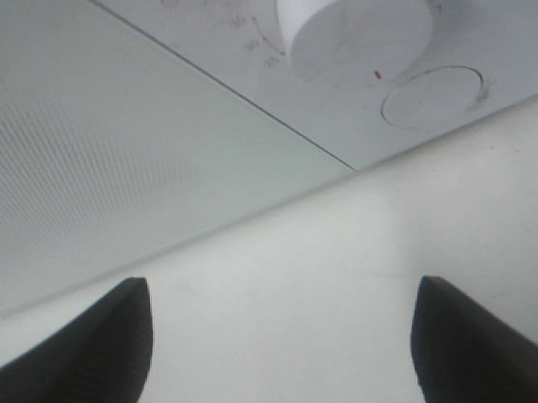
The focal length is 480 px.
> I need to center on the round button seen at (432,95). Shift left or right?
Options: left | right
right
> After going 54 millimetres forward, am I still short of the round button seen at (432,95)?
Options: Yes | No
Yes
